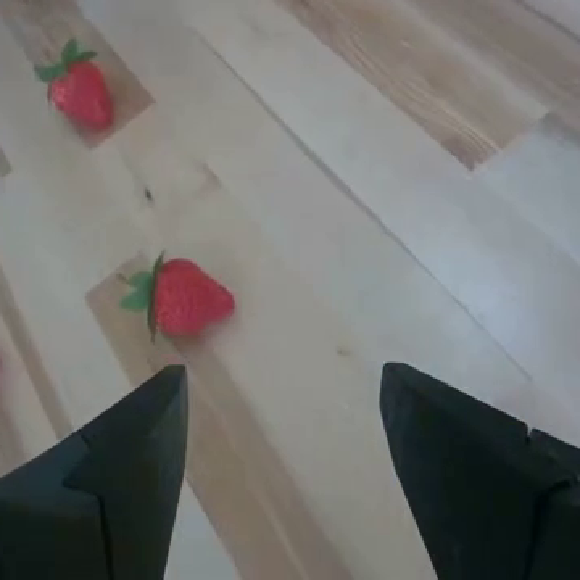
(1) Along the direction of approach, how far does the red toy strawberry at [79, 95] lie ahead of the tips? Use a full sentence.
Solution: Projected onto the approach axis, the distance from the fingertips to the red toy strawberry at [79, 95] comes to 20.5 cm.
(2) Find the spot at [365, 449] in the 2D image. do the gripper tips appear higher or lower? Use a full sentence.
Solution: The gripper tips are higher in the 2D image.
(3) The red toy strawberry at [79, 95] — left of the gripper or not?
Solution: yep
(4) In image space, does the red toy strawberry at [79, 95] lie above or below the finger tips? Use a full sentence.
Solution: In the shot, the red toy strawberry at [79, 95] is above the finger tips.
